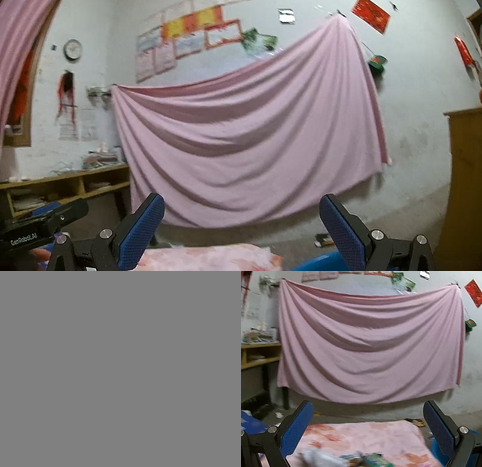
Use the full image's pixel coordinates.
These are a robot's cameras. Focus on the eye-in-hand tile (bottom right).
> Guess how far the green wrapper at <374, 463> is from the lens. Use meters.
0.228
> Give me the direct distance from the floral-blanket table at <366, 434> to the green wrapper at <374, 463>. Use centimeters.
13.2
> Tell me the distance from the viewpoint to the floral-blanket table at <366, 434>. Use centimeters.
35.9
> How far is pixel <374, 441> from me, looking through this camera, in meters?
0.333
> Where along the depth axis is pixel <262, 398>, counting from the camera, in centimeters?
111.1
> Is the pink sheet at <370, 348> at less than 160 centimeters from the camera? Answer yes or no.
Yes.
